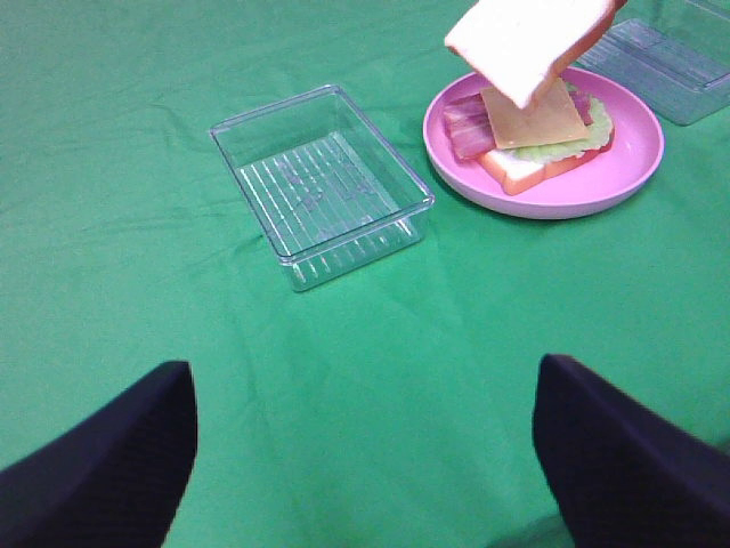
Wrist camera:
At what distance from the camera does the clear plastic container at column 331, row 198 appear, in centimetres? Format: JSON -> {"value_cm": 51.6}
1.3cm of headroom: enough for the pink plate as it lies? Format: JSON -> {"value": false}
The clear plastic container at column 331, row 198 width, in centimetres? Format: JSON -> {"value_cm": 13.6}
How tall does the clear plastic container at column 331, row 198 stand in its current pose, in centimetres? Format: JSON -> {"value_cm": 5.0}
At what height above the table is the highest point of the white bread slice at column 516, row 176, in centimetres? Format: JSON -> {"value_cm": 2.4}
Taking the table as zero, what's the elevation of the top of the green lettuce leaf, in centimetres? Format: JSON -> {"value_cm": 2.9}
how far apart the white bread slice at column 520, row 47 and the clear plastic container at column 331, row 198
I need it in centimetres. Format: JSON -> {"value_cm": 20.4}
